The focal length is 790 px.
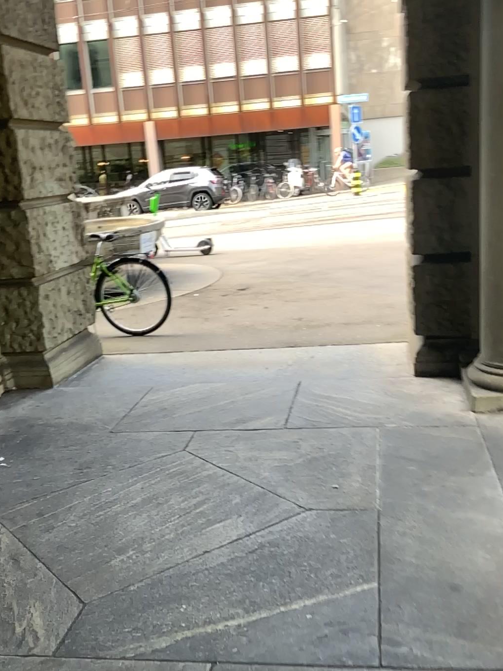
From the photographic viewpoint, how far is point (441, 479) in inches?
133

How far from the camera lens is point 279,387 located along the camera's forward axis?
16.1 feet

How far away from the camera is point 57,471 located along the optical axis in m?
3.81

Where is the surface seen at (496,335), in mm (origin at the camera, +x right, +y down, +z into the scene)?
(1332, -1, 4264)

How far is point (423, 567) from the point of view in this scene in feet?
8.80

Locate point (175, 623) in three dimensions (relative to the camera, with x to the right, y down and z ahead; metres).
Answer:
(-0.24, 0.91, 2.49)

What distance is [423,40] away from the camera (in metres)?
4.53

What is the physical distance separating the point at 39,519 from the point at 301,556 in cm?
117

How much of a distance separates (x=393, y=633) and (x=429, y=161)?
3.12m

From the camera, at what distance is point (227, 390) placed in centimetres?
490

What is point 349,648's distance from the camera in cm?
229

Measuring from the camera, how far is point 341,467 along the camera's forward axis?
358cm

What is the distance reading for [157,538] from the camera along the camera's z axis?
3.06 metres

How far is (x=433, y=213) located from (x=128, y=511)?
2.67 m

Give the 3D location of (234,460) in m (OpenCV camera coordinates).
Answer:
(-0.08, 0.60, 3.76)
